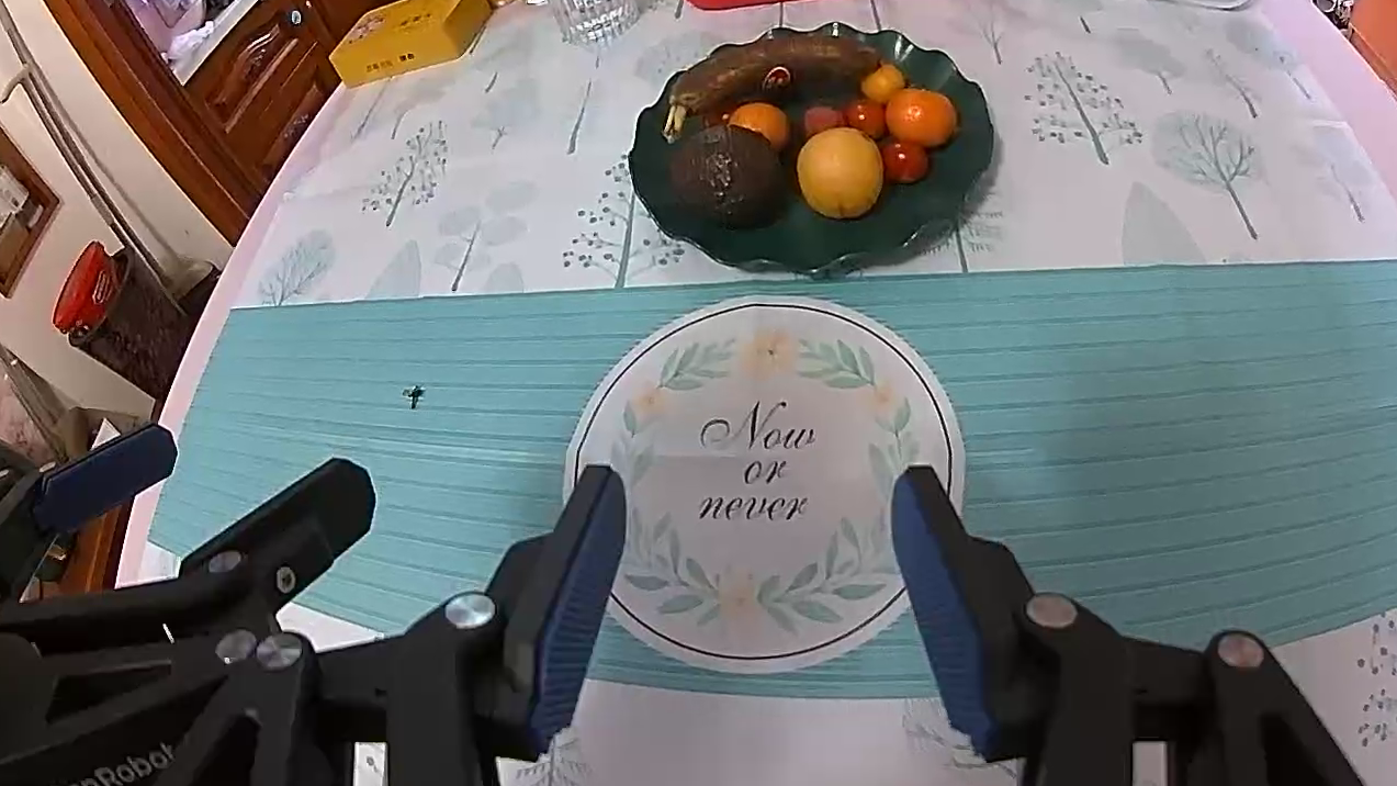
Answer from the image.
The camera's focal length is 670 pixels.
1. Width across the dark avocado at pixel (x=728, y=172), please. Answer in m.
0.068 metres
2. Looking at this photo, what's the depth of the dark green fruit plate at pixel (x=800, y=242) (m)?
0.397 metres
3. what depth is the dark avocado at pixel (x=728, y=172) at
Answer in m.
0.378 metres
